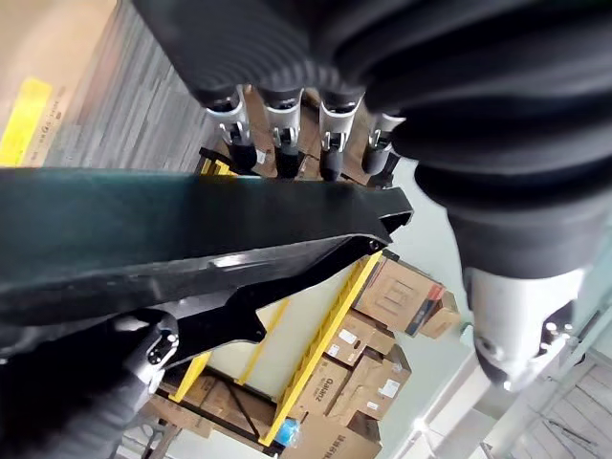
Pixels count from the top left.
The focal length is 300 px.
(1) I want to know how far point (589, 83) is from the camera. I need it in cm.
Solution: 4.4 centimeters
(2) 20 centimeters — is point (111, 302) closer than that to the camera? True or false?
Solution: true
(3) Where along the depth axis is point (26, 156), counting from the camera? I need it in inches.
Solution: 14.8 inches
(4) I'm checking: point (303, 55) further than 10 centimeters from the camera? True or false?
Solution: false
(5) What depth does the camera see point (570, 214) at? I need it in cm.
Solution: 6.5 centimeters
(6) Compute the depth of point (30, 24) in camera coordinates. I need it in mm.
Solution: 280 millimeters
